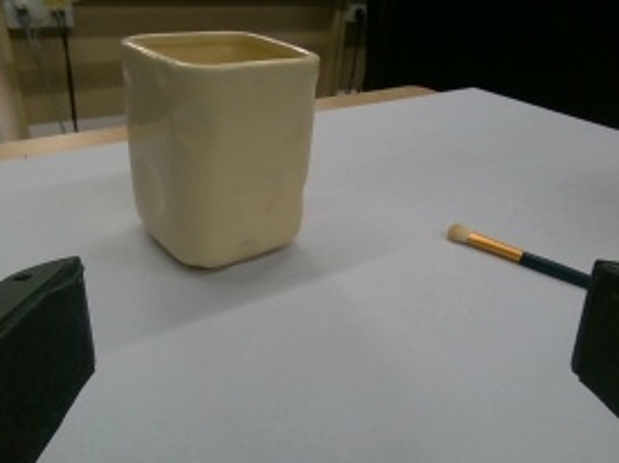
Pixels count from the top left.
The cup at (219, 84) less wide than 4cm? (Y/N)
=> N
Can u tell how long the cup at (219, 84) is
Give it in cm. Answer in a sentence.
=> The estimated length of the cup at (219, 84) is 13.8cm.
